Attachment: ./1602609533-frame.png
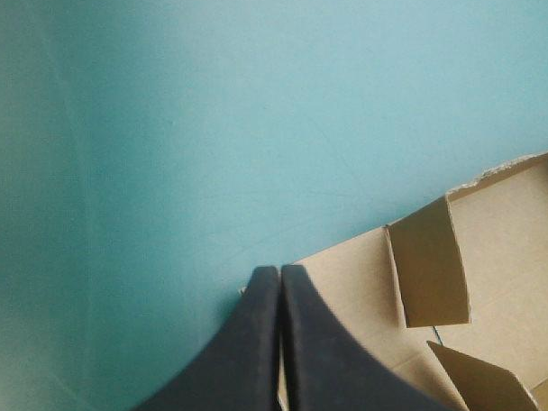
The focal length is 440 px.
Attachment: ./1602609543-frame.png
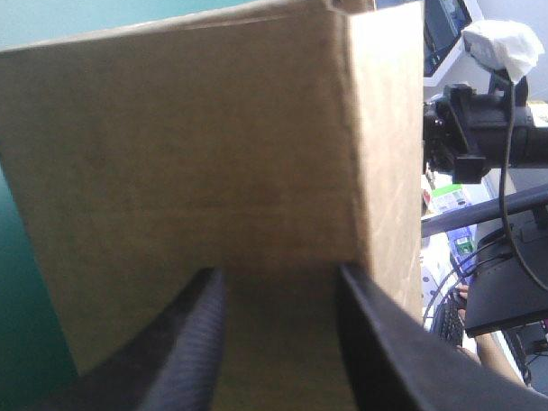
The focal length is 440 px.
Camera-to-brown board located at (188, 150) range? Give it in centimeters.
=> 11.1 centimetres.
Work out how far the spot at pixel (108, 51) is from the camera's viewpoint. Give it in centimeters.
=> 10.6 centimetres.
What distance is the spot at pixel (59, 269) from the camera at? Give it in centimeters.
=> 14.5 centimetres.
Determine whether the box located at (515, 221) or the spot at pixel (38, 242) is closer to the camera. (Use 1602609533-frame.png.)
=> The spot at pixel (38, 242).
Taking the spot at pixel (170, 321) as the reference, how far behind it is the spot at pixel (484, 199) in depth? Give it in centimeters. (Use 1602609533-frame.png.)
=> 7.3 centimetres.
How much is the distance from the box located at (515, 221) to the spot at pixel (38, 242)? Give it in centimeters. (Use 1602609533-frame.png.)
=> 41.4 centimetres.
